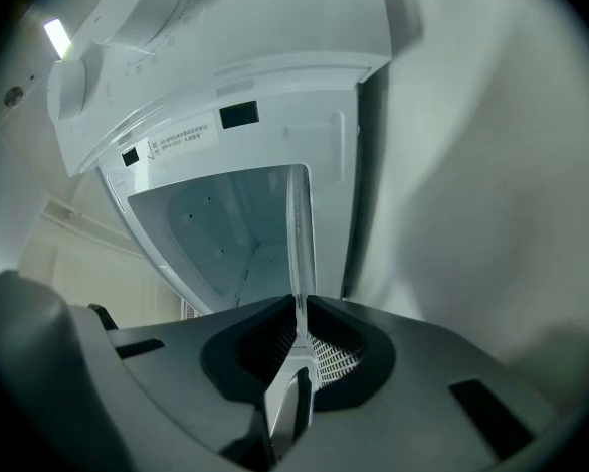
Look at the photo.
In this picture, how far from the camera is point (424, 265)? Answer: around 59 millimetres
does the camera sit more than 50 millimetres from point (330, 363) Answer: yes
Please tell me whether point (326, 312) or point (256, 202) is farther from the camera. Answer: point (256, 202)
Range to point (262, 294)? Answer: around 341 millimetres
